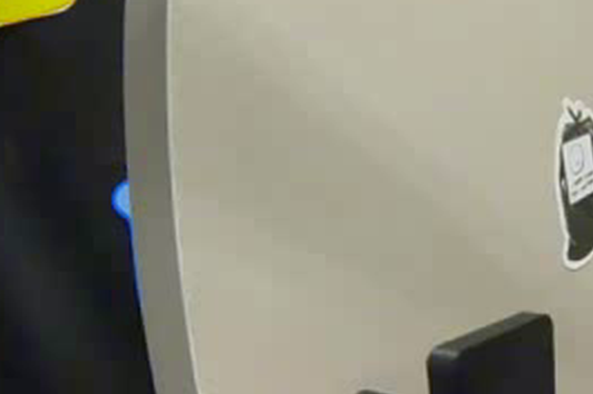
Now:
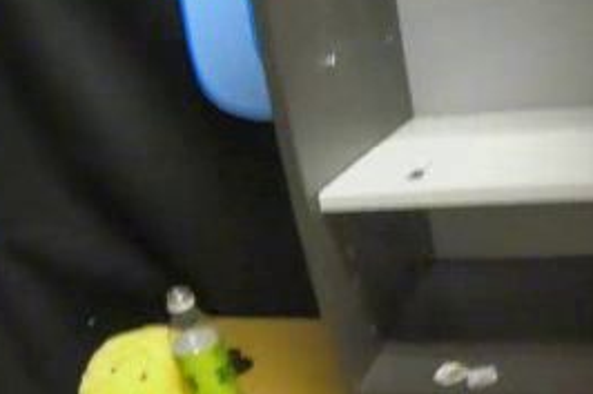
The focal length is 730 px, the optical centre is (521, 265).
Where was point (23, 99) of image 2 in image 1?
out of view
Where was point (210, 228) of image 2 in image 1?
out of view
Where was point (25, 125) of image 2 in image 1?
out of view
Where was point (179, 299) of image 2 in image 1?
out of view
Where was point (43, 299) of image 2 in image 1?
out of view
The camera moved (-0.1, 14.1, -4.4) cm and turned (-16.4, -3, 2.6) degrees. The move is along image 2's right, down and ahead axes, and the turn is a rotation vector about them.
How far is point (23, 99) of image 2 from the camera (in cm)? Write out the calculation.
Match in image 1: out of view, so can't triangulate
Estimated depth ≈ 94.7 cm
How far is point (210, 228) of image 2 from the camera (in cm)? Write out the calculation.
Match in image 1: out of view, so can't triangulate
Estimated depth ≈ 106.6 cm
